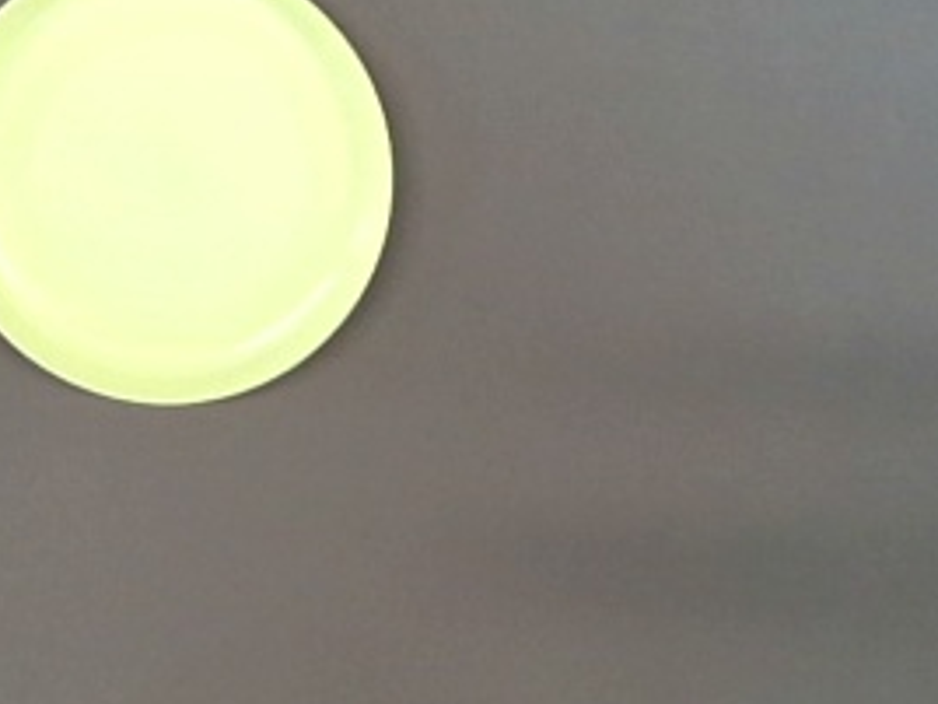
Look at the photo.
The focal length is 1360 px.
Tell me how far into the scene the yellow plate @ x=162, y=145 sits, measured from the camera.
Approx. 555 millimetres
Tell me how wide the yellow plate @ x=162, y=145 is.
Approx. 186 millimetres
